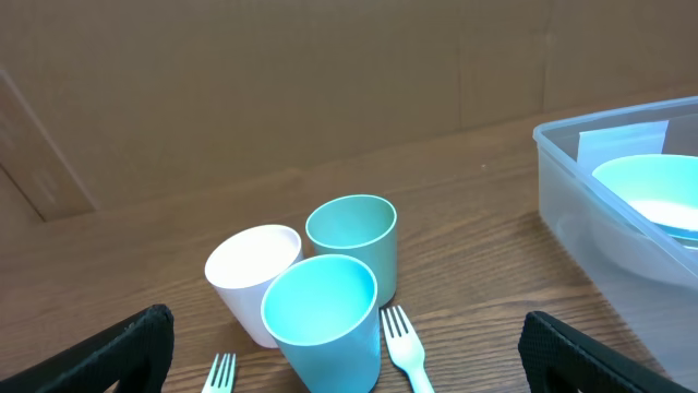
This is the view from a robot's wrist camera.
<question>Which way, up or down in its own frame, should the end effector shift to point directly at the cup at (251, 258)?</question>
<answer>It's down.</answer>
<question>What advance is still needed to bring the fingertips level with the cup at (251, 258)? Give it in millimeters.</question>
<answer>177 millimeters in the pointing direction.</answer>
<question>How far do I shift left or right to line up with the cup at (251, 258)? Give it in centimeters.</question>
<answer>About 8.4 centimeters left.</answer>
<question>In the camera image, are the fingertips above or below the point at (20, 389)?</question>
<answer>The fingertips appear above the point at (20, 389) in the camera image.</answer>
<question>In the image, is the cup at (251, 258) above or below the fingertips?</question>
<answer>In the image, the cup at (251, 258) is above the fingertips.</answer>
